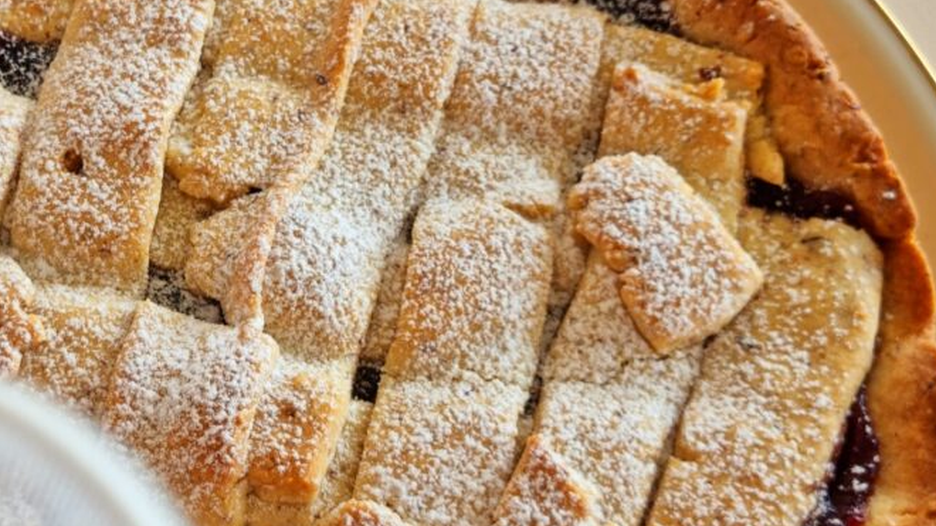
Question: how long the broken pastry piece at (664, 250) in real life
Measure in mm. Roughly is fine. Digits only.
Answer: 37

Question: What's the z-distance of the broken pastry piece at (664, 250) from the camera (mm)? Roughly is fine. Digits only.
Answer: 421

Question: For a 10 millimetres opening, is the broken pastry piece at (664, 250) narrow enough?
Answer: no

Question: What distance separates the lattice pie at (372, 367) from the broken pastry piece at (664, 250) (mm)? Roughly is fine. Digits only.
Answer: 56

